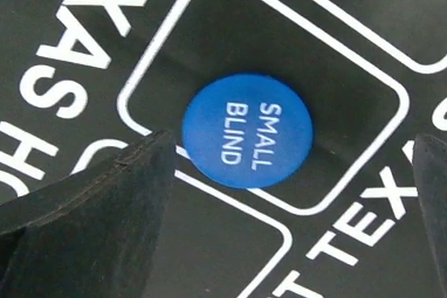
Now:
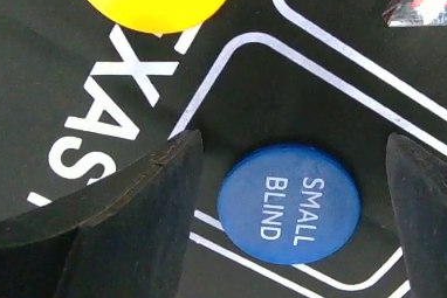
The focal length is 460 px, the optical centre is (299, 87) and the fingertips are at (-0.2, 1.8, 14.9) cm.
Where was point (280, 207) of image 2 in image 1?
[240, 133]
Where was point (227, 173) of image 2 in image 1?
[191, 99]
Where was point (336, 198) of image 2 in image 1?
[291, 123]
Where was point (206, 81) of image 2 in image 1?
[173, 12]
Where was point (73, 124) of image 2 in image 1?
[45, 53]
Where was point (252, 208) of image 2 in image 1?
[214, 133]
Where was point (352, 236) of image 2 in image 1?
[305, 161]
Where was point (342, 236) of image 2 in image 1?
[296, 161]
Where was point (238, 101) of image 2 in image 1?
[202, 31]
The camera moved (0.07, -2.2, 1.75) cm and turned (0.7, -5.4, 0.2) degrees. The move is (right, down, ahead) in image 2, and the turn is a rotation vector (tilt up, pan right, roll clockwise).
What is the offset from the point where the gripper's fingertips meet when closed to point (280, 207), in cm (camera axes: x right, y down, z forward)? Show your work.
In image 1: (240, 133)
Lens distortion: small
Corrected for the turn = (240, 133) rotated by (-0.7, 5.4, -0.2) degrees = (284, 138)
Parallax in y = 138 - 207 = -69 px
Pixels from centre = 138 - 87 = 51 px
Depth = (focal length × move down - pixels from centre × move ahead) / parallax = (460 × (-2.2) - 51 × 1.75) / (-69) = (-1012 - 89.25) / (-69) = -1101.25 / (-69) = 16.0 cm
Right of the camera = (x - centre x) × depth / focal length = (280 - 299) × 16.0 / 460 = -0.7 cm
Down from the camera = (y - centre y) × depth / focal length = (207 - 87) × 16.0 / 460 = 4.2 cm
Offset = (right, down, depth) - fingertips = (-0.7, 4.2, 16.0) - (-0.2, 1.8, 14.9) = (-0.5, 2.4, 1.1) cm
Would the fingertips close on that exact spot? no
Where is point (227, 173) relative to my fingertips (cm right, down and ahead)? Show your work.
In image 1: (191, 99)
Lens distortion: small
Corrected for the turn = (191, 99) rotated by (-0.7, 5.4, -0.2) degrees = (236, 105)
Parallax in y = 105 - 173 = -68 px
Pixels from centre = 105 - 87 = 18 px
Depth = (focal length × move down - pixels from centre × move ahead) / parallax = (460 × (-2.2) - 18 × 1.75) / (-68) = (-1012 - 31.5) / (-68) = -1043.5 / (-68) = 15.3 cm
Right of the camera = (x - centre x) × depth / focal length = (227 - 299) × 15.3 / 460 = -2.4 cm
Down from the camera = (y - centre y) × depth / focal length = (173 - 87) × 15.3 / 460 = 2.9 cm
Offset = (right, down, depth) - fingertips = (-2.4, 2.9, 15.3) - (-0.2, 1.8, 14.9) = (-2.2, 1.1, 0.4) cm
Would the fingertips close on that exact spot? maybe
